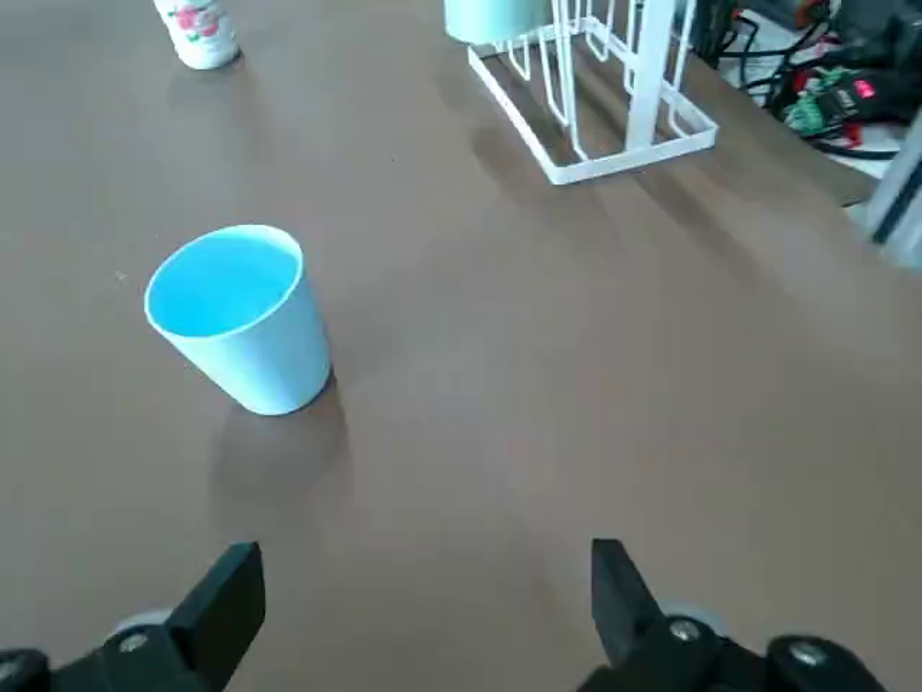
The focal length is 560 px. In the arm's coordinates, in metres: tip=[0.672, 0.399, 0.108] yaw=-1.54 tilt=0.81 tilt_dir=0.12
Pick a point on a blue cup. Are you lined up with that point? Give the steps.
Blue cup: pixel (228, 299)
Going straight down, the gripper lands at: (468, 630)
Offset right in the picture ~ -0.127 m
Offset up in the picture ~ 0.161 m
Picture right, in the arm's axes = (cos(yaw), sin(yaw)) = (cos(-1.54), sin(-1.54)) = (0.031, -1.000)
Picture up, in the arm's axes = (-sin(yaw), cos(yaw)) = (1.000, 0.031)
Move = offset right * picture right + offset up * picture up = -0.127 * (0.031, -1.000) + 0.161 * (1.000, 0.031) = (0.157, 0.132) m
Target = tip + move = (0.672, 0.399) + (0.157, 0.132) = (0.829, 0.531) m
Distance to move = sqrt(0.157**2 + 0.132**2) = 0.205 m
Lined up (within 0.02 m)? 0.205 >= 0.02, so no
